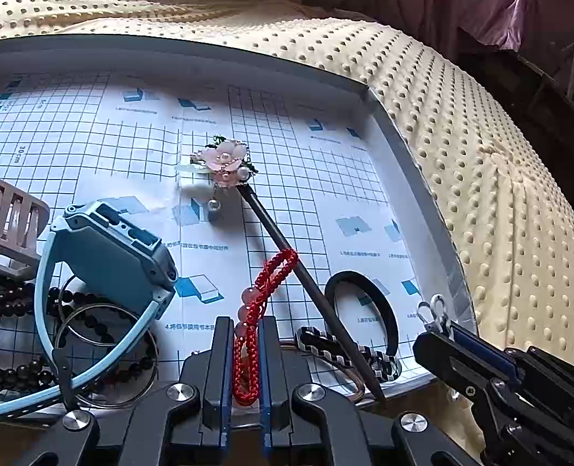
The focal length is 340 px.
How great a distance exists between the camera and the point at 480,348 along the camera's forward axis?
0.435 feet

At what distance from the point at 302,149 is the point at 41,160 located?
0.580 ft

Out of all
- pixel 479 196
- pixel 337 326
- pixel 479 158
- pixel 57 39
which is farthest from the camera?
pixel 479 158

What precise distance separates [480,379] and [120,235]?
0.160 metres

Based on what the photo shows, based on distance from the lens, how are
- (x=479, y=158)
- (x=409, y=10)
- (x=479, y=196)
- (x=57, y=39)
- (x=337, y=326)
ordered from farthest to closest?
1. (x=409, y=10)
2. (x=479, y=158)
3. (x=479, y=196)
4. (x=57, y=39)
5. (x=337, y=326)

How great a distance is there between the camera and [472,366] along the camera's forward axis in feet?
0.415

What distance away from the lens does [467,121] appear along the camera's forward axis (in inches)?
14.02

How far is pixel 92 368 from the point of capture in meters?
0.085

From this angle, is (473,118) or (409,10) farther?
(409,10)

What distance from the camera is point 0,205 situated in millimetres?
94

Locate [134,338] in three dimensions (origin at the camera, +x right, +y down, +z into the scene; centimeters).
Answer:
(-5.0, 3.5, 10.0)

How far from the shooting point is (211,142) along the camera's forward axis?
0.212m

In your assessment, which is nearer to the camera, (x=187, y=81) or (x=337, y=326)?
(x=337, y=326)

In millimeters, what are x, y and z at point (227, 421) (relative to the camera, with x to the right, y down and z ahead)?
(-13, 45, 70)

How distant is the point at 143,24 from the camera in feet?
1.206

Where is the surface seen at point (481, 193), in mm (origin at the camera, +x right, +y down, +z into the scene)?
(190, -38, 284)

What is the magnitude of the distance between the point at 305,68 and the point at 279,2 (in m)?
0.644

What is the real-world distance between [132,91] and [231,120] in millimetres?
77

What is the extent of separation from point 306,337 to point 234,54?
213mm

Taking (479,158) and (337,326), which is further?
(479,158)

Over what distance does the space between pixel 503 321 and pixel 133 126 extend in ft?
0.963

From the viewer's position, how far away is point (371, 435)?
70 millimetres

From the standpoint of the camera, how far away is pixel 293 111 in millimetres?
268
